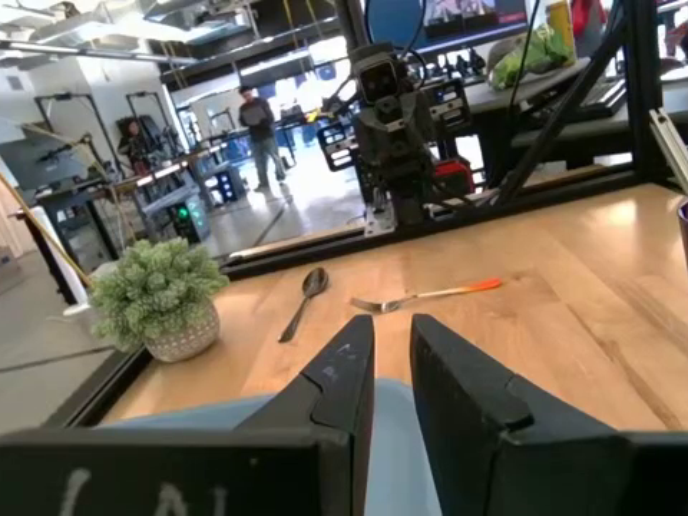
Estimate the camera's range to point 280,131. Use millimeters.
5243 mm.
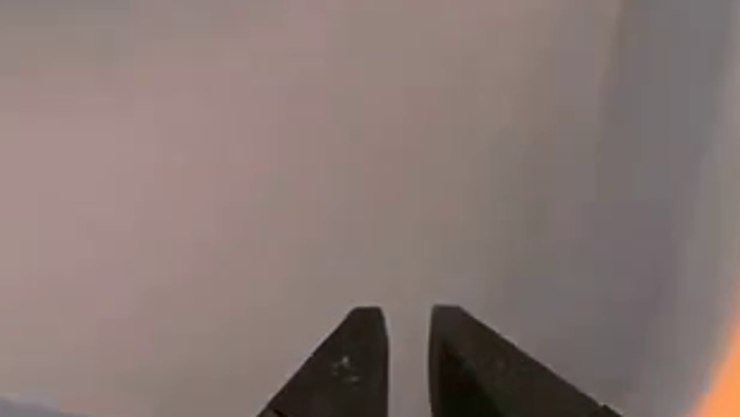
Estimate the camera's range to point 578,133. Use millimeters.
128 mm.
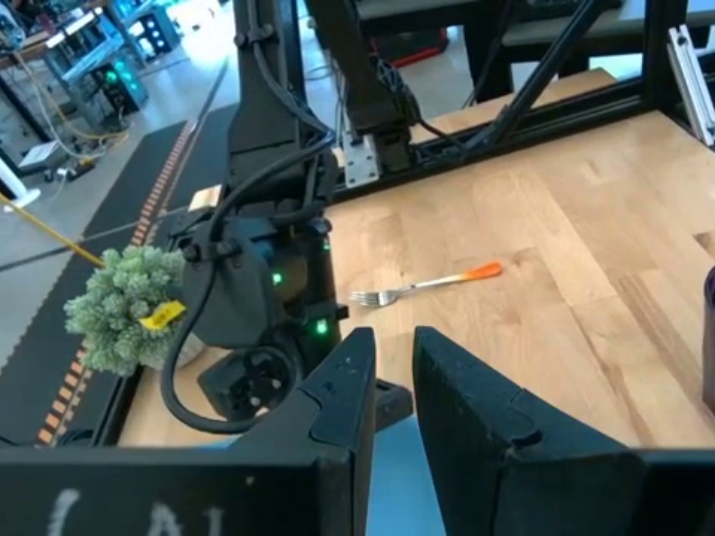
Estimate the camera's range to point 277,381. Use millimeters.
328 mm.
